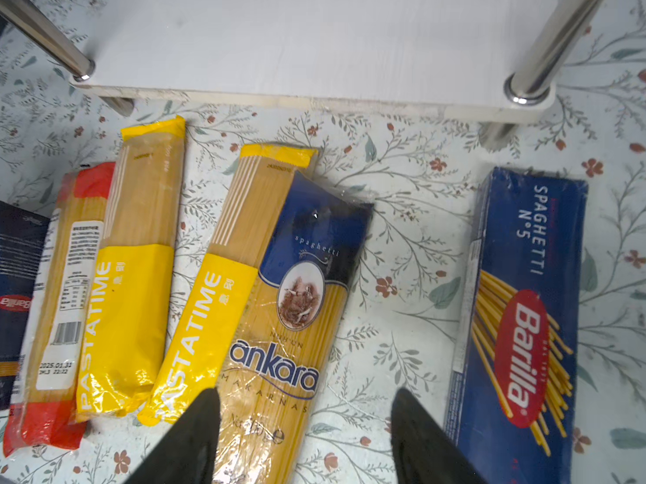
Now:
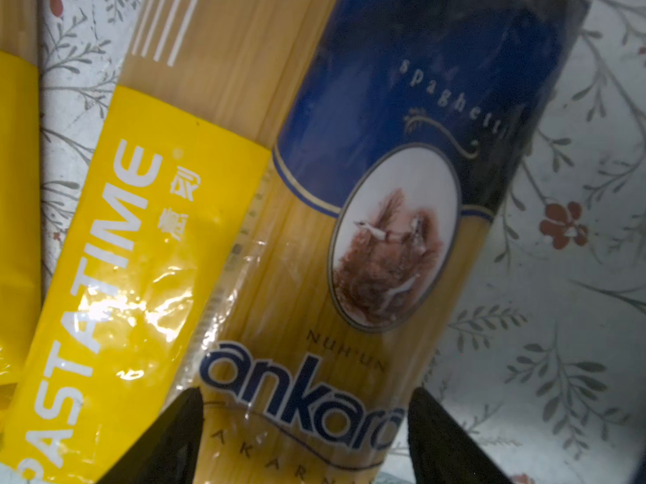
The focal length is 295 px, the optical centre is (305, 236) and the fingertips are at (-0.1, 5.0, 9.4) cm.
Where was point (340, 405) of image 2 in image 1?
[285, 364]
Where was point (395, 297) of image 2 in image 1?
[302, 316]
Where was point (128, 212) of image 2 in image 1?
[208, 296]
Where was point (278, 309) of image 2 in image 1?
[260, 325]
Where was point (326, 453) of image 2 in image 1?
[281, 386]
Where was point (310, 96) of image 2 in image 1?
[269, 249]
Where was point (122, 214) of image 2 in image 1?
[206, 297]
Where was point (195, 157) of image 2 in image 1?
[232, 274]
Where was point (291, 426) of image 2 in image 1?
[266, 375]
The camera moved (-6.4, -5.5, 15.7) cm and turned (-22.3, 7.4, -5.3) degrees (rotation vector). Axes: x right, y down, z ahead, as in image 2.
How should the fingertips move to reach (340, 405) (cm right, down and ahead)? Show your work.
Match in image 1: (285, 364)
Lens distortion: small
Without the rotation = (285, 364) rotated by (22.3, -7.4, 5.3) degrees = (243, 239)
Shift in y = 239 - 405 = -166 px
Pixels from centre = 239 - 236 = 3 px
Depth = (focal length · move down - pixels from centre · move ahead) / shift = (295 · (-5.5) - 3 · 15.7) / (-166) = (-1622.5 - 47.1) / (-166) = -1669.6 / (-166) = 10.1 cm
Right of the camera ≈ 1.2 cm
Down from the camera ≈ 5.4 cm
Offset = (right, down, depth) - fingertips = (1.2, 5.4, 10.1) - (-0.1, 5.0, 9.4) = (1.3, 0.4, 0.7) cm
Would closing now pinch that exact spot? yes
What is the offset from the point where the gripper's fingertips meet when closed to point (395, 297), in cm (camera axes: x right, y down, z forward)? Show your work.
Match in image 1: (302, 316)
Lens distortion: small
Without the rotation = (302, 316) rotated by (22.3, -7.4, 5.3) degrees = (262, 197)
Shift in x = 262 - 395 = -133 px
Pixels from centre = 262 - 305 = -43 px
Depth = (focal length · move right - pixels from centre · move ahead) / shift = (295 · (-6.4) - (-43) · 15.7) / (-133) = (-1888 - (-675.1)) / (-133) = -1212.9 / (-133) = 9.1 cm
Right of the camera = (x - centre x) · depth / focal length = (395 - 305) · 9.1 / 295 = 2.8 cm
Down from the camera = (y - centre y) · depth / focal length = (297 - 236) · 9.1 / 295 = 1.9 cm
Offset = (right, down, depth) - fingertips = (2.8, 1.9, 9.1) - (-0.1, 5.0, 9.4) = (2.9, -3.1, -0.3) cm
Would closing now pinch that exact spot? no
